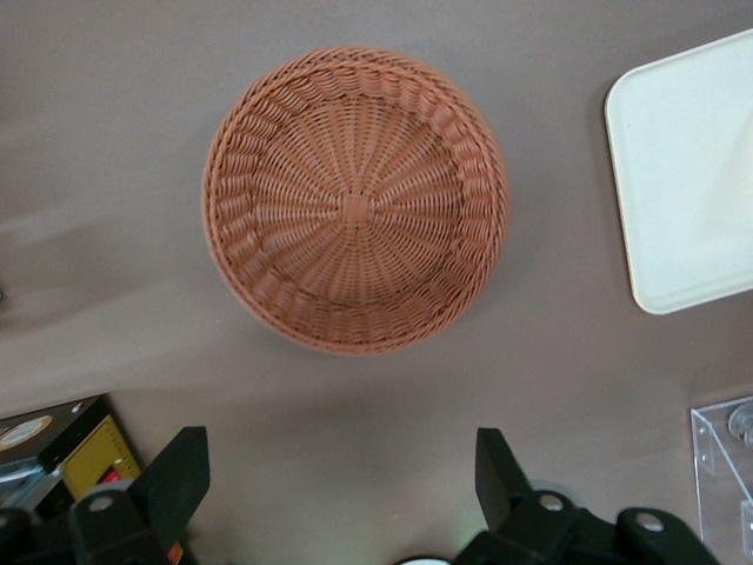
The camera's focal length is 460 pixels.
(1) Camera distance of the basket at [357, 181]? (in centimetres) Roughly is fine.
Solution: ~47 cm
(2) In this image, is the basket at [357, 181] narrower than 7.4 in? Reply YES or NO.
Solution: NO
